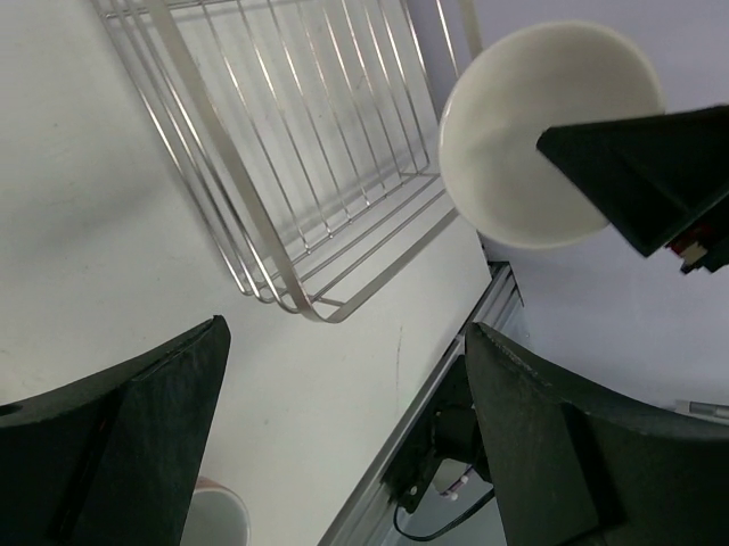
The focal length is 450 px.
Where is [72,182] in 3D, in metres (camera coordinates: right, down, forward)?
(-0.175, -0.056, 0.266)

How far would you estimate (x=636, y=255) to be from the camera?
0.585m

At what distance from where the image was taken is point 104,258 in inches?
11.00

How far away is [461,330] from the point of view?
0.608m

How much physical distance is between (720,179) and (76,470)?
0.232 meters

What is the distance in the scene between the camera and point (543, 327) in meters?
0.748

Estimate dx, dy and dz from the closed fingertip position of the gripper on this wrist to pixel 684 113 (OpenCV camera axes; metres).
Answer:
(0.138, -0.085, 0.032)

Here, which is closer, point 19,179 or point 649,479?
point 649,479

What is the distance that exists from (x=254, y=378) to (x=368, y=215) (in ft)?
0.660

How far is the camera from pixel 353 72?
1.467 ft

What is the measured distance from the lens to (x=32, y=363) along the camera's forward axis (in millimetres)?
252

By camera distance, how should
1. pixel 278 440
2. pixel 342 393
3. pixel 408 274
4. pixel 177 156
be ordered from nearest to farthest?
pixel 177 156, pixel 278 440, pixel 342 393, pixel 408 274

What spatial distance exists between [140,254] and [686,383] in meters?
0.747

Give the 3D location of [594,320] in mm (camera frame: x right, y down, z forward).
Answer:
(356, 68, 683)

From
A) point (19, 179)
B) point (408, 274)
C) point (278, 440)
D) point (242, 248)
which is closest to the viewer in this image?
point (19, 179)

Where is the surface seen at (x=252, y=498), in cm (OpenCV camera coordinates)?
(-9.0, 18.1, 35.9)

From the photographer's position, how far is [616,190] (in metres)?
0.205

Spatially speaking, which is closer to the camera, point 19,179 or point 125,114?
point 19,179

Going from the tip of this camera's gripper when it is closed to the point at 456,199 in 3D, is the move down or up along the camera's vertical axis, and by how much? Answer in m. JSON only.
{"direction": "up", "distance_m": 0.063}

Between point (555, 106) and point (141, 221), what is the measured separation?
0.265m

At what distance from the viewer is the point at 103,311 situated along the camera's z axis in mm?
279

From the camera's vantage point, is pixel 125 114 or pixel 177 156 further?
pixel 177 156

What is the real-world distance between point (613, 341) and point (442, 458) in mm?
349

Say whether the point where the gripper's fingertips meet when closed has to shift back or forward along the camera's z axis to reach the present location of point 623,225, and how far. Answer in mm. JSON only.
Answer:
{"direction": "forward", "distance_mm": 51}

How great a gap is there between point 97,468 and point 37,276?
0.748ft

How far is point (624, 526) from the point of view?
0.062m

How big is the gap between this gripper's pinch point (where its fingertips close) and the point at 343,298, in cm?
28.8
